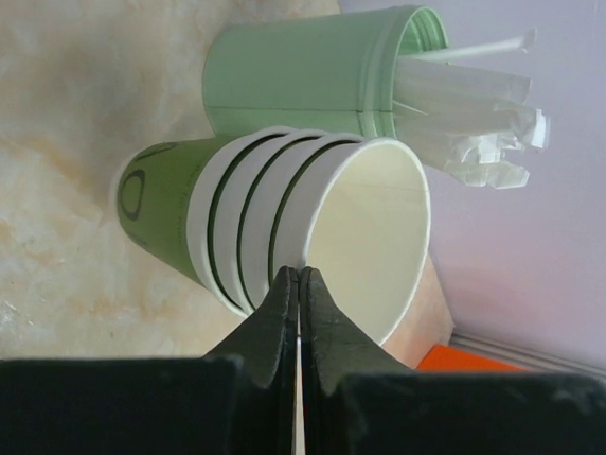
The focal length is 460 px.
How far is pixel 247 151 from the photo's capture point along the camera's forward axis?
183mm

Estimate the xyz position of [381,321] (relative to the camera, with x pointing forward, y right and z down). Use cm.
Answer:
(19.7, 3.4, 4.0)

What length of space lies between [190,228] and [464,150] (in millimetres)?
147

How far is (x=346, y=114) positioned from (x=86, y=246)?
0.185m

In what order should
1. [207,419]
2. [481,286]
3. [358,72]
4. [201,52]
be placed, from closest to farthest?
[207,419], [358,72], [201,52], [481,286]

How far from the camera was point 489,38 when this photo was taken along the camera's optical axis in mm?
458

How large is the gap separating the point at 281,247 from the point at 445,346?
100.3 cm

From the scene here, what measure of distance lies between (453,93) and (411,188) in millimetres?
82

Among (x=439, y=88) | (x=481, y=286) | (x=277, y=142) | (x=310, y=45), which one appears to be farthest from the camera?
(x=481, y=286)

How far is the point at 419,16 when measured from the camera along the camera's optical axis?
29.7cm

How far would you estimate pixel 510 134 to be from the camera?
223 mm

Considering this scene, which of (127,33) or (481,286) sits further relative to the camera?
(481,286)

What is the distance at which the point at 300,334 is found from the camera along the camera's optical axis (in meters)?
0.094

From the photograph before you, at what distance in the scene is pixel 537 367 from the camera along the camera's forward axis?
1019mm

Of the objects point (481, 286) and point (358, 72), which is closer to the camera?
point (358, 72)

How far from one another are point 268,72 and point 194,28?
71mm

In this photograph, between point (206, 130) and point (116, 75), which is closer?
point (116, 75)

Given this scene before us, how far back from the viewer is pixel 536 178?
591mm

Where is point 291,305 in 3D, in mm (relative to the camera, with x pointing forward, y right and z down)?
(109, -3, 19)

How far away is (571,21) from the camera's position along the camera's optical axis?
411mm

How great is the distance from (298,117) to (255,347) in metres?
0.244

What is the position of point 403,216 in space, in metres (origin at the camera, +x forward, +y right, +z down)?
(0.203, 0.044, -0.005)

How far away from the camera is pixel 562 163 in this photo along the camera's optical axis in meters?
0.552
